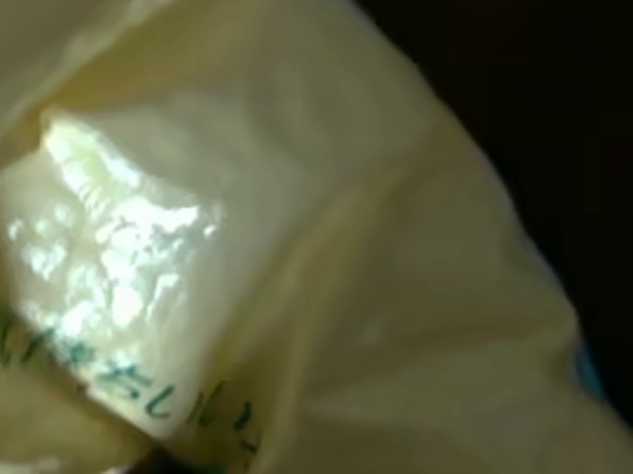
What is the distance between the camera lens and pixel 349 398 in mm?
81

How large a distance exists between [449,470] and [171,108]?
4.8 cm

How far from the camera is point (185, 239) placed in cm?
8.2

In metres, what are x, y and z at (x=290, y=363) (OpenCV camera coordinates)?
(-0.003, 0.013, 0.081)

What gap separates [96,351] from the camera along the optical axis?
0.275 feet

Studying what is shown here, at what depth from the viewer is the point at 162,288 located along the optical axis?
0.270ft

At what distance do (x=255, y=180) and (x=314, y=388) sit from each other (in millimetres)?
23

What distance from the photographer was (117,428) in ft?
0.284

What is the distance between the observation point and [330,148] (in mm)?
81

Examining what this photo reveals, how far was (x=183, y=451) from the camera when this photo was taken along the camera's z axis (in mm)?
85

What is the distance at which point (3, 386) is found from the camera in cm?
8.6

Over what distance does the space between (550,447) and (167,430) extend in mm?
40

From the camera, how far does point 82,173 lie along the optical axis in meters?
0.082

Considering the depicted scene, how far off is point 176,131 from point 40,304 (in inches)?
1.02

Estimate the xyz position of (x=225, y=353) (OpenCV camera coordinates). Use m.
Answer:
(-0.010, 0.013, 0.083)

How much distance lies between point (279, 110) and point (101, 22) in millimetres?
22

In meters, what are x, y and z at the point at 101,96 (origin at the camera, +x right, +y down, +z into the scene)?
(-0.024, -0.016, 0.082)
